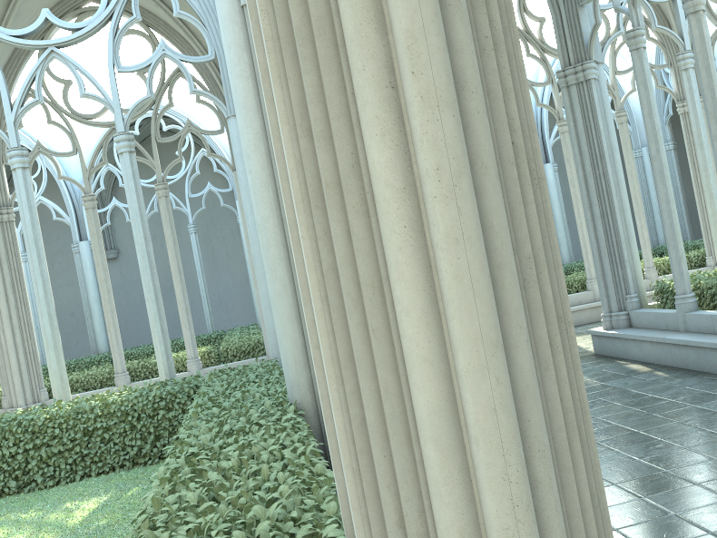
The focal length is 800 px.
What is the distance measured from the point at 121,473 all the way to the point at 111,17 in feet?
18.5

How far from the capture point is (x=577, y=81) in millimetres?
11042

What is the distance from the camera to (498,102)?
2111 mm

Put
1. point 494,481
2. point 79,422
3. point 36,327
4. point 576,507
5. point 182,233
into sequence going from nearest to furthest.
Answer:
point 494,481 → point 576,507 → point 79,422 → point 36,327 → point 182,233

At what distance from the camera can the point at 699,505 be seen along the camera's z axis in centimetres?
479

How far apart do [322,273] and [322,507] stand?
134 centimetres

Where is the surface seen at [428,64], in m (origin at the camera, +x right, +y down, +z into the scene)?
(0.17, -0.48, 1.89)

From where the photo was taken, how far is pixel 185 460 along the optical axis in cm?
473

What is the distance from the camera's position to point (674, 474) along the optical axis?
5.45 m

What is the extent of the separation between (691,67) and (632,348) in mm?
4272

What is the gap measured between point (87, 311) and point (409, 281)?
2218cm

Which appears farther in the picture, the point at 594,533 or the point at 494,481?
the point at 594,533

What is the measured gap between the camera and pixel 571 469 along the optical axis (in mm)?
2107

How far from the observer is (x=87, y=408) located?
29.9ft

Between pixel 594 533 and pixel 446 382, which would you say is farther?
pixel 594 533

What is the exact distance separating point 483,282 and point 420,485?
1.81ft

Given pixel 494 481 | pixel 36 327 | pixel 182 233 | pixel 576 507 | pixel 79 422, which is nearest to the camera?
pixel 494 481

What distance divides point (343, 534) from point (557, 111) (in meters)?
14.6

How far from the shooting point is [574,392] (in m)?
2.19

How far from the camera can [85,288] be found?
22726mm

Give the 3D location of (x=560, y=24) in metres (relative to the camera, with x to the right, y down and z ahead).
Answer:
(2.84, -3.45, 11.17)

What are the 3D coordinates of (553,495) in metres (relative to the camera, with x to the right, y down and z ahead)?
(0.49, 0.57, 2.01)
